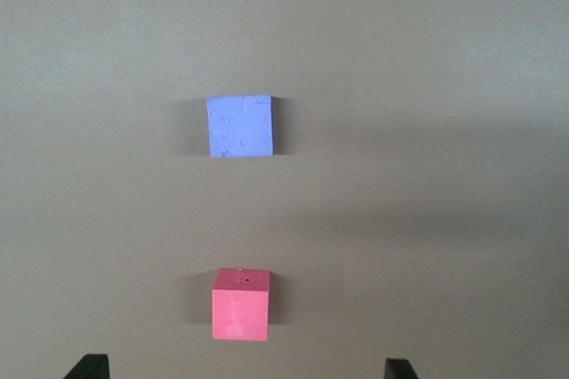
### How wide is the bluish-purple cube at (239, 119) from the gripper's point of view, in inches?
2.3 in

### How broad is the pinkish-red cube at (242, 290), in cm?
5.9 cm

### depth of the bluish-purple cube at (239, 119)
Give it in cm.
45.2 cm

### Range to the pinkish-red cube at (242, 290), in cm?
50.0 cm

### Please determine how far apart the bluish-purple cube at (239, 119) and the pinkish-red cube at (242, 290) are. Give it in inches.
7.1 in

